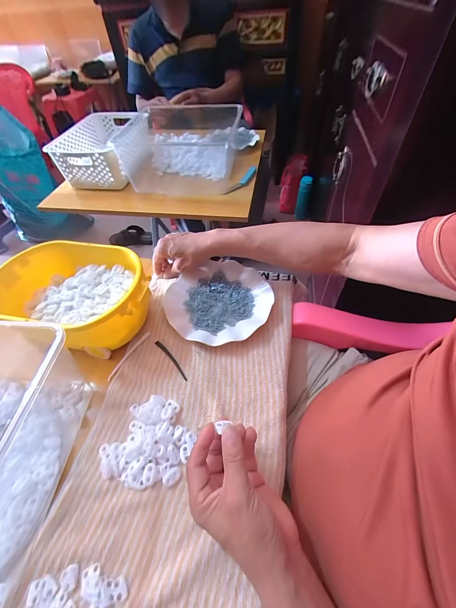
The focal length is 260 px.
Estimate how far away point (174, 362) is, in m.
0.412
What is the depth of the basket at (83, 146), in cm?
81.7
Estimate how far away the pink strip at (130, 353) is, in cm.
42.4
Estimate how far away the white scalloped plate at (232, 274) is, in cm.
46.8
